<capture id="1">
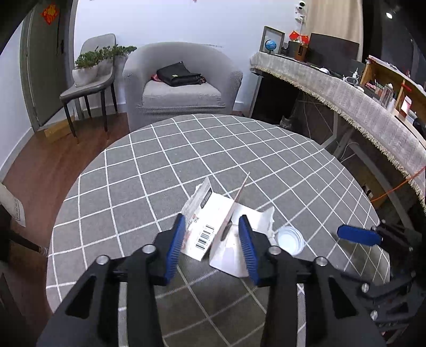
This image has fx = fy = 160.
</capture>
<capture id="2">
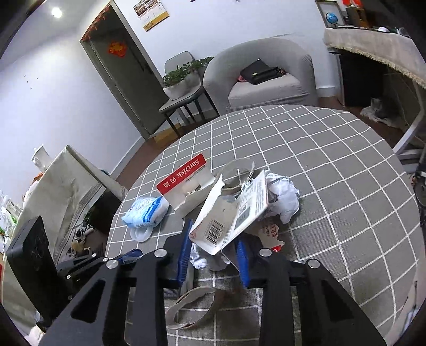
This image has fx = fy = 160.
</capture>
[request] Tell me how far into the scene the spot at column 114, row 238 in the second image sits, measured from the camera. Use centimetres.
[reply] About 24.1 centimeters.
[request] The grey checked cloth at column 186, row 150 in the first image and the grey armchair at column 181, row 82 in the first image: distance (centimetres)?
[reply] About 93.2 centimeters.
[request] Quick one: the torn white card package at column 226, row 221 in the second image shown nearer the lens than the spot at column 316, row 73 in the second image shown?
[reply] Yes.
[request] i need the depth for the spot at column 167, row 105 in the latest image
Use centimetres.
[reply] About 134.6 centimeters.
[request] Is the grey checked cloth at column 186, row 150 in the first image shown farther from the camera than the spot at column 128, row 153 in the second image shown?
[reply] No.
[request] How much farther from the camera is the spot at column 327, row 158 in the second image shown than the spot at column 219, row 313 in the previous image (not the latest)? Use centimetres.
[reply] 7.8 centimeters.
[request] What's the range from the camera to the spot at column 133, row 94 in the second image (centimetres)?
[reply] About 205.9 centimeters.
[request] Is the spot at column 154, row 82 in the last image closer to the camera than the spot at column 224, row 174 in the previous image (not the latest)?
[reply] No.
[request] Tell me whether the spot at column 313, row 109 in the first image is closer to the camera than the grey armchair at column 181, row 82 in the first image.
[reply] No.
